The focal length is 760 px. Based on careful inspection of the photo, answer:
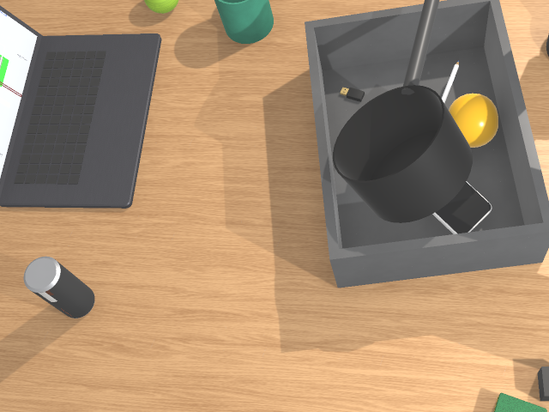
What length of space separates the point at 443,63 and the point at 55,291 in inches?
27.84

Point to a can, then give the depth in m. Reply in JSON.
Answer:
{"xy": [58, 287], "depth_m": 1.069}

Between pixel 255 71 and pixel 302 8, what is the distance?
15.2cm

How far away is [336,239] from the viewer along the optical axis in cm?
102.7

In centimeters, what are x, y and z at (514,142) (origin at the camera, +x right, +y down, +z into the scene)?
(35.4, -9.3, 110.8)

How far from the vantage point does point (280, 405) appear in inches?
42.01

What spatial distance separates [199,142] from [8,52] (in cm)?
37.7

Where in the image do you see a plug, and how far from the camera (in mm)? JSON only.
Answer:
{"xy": [352, 93], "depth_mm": 1246}

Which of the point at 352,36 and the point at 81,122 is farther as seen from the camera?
the point at 81,122

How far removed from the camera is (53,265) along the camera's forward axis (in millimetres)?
1067

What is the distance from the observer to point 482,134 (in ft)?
3.675

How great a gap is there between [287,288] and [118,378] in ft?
0.917

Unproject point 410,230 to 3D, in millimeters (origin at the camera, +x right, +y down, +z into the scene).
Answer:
(205, 37, 1140)

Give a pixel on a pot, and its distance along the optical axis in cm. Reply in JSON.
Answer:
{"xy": [401, 140], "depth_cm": 112.8}

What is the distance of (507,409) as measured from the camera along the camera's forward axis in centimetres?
98.7

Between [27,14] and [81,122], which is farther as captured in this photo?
[27,14]

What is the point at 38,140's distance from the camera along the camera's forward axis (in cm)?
131.0

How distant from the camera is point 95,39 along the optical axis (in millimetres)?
1383

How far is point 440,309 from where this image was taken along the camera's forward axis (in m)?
1.085

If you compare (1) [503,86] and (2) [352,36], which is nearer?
(1) [503,86]
